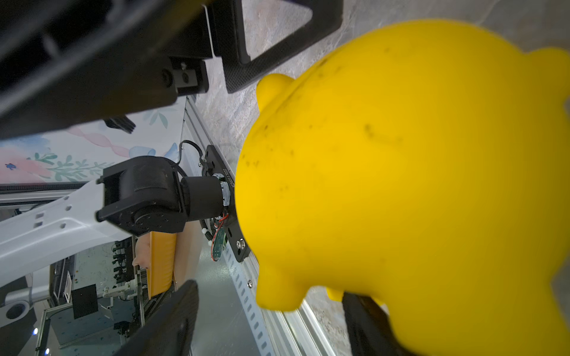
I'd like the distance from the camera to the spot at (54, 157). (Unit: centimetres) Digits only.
44.8
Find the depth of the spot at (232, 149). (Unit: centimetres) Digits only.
31.0
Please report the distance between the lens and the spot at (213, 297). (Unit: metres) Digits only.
0.392
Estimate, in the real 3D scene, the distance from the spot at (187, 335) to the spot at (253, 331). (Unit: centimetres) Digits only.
22.6
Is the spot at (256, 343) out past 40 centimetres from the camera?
no
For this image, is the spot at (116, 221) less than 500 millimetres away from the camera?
yes
